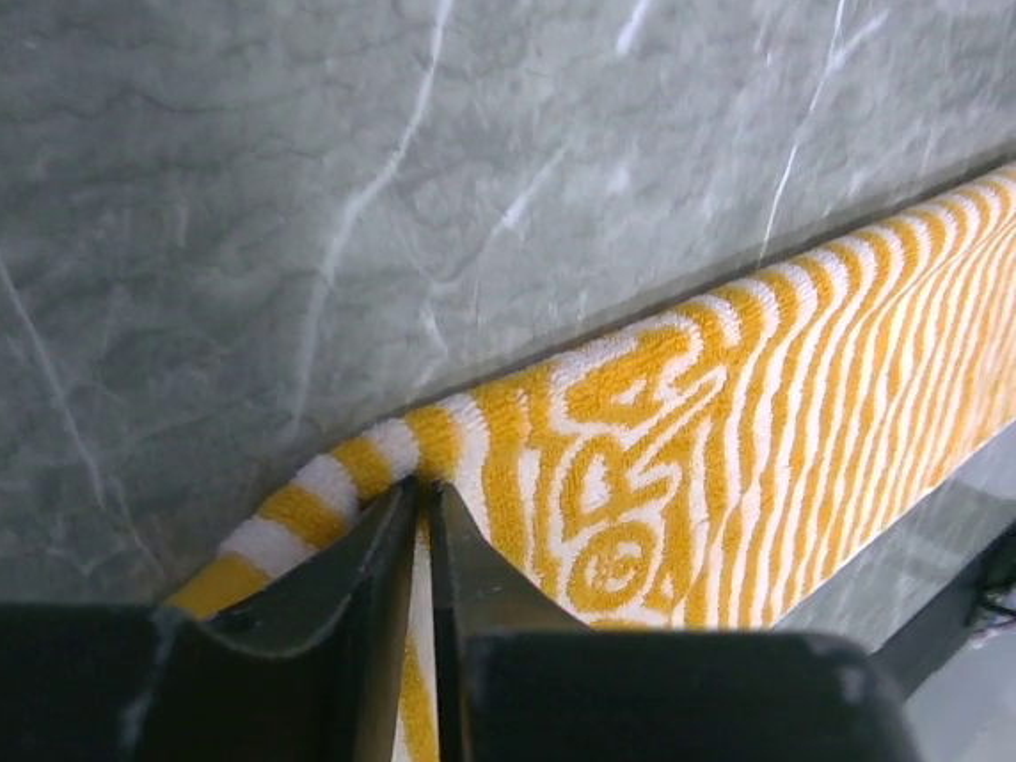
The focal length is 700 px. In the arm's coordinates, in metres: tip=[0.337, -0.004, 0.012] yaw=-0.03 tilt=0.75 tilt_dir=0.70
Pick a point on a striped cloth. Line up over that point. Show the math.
Striped cloth: pixel (682, 471)
Going straight down, the gripper lands at: (417, 495)
Gap right in the picture ≈ 0.090 m
Gap up in the picture ≈ -0.019 m, ignoring height (the point only appears above the landing spot because of the viewpoint)
Picture right, in the arm's axes = (cos(yaw), sin(yaw)) = (cos(-0.03), sin(-0.03)) = (1.000, -0.030)
Picture up, in the arm's axes = (-sin(yaw), cos(yaw)) = (0.030, 1.000)
Move = gap right * picture right + gap up * picture up = 0.090 * (1.000, -0.030) + (-0.019) * (0.030, 1.000) = (0.089, -0.022) m
Goal = tip + move = (0.337, -0.004) + (0.089, -0.022) = (0.426, -0.026) m
Distance to move = sqrt(0.089^2 + (-0.022)^2) = 0.092 m
Lined up before moving (within 0.02 m)? 0.092 >= 0.02, so no
